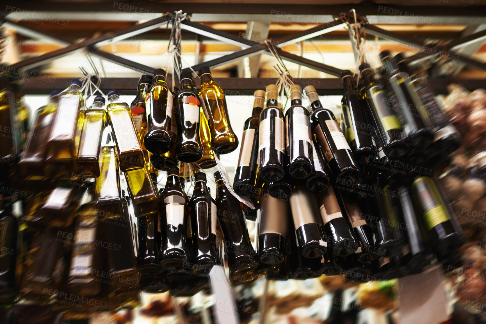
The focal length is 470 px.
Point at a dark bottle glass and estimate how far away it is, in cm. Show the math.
Position in the image: (174, 228)
Edges: (172, 167), (176, 279)
Size in pixels = √((176 - 172)² + (279 - 167)²) = 112 px
Physical size ≈ 22.9 cm
Depth = focal length · physical size / size in pixels = 470 · 22.9 / 112 = 96.1 cm
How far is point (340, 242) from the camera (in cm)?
93.6
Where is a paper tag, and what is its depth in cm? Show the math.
Position in the image: (229, 184)
Edges: (214, 154), (251, 209)
Size in pixels = √((251 - 214)² + (209 - 154)²) = 66 px
Physical size ≈ 14.8 cm
Depth = focal length · physical size / size in pixels = 470 · 14.8 / 66 = 105.4 cm
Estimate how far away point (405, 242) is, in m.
0.950
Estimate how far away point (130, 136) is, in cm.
98.0
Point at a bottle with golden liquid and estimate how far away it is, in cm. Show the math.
Position in the image: (39, 142)
Edges: (28, 179), (52, 91)
Size in pixels = √((52 - 28)² + (179 - 91)²) = 91 px
Physical size ≈ 17.9 cm
Depth = focal length · physical size / size in pixels = 470 · 17.9 / 91 = 92.5 cm
